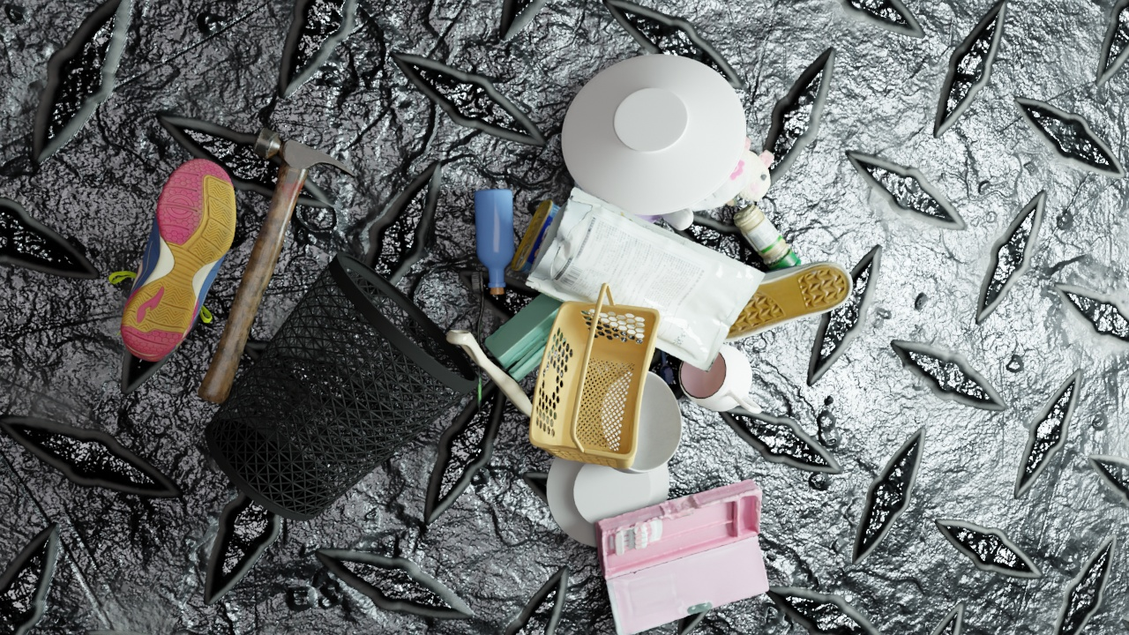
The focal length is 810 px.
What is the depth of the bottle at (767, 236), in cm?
110.1
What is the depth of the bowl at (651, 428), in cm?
106.0
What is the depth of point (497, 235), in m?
0.997
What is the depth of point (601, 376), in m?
0.866
